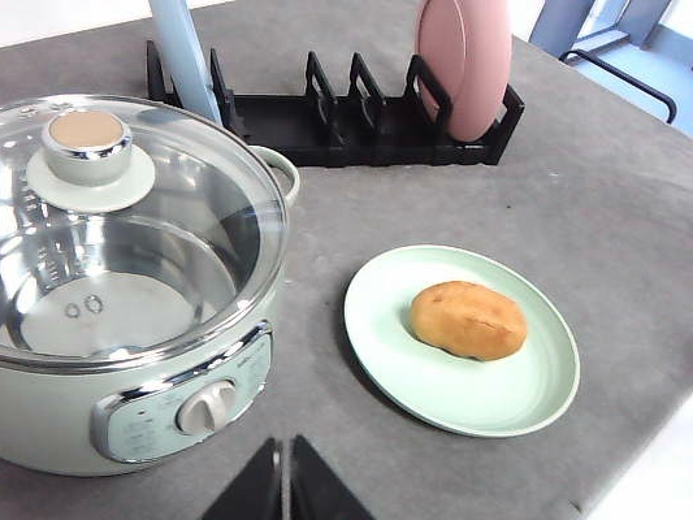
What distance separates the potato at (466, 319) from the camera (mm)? 482
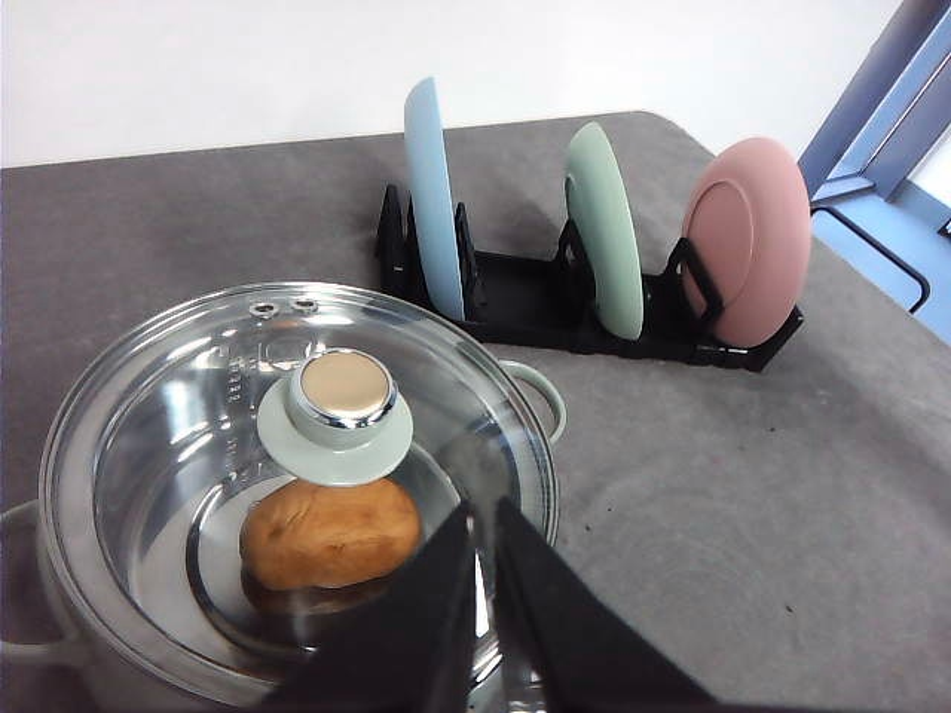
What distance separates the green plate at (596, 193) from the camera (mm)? 539
